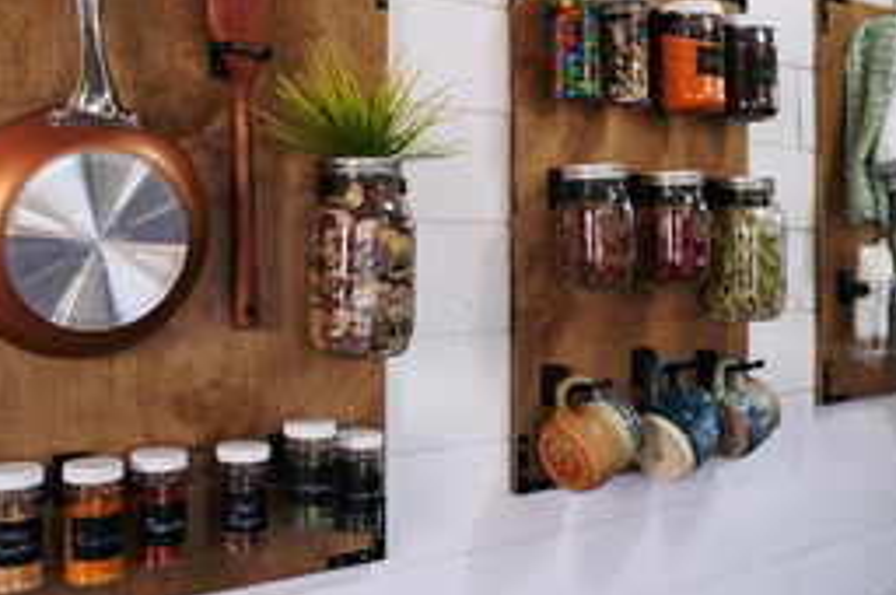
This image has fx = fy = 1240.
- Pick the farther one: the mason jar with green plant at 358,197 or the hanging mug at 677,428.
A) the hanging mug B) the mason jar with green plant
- A)
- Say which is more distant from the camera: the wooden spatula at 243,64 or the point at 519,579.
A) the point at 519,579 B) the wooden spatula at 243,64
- A)
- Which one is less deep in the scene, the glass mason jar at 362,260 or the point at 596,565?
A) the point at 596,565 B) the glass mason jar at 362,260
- B)
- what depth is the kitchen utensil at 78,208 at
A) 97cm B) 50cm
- A)
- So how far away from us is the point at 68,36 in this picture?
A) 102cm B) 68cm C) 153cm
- A)
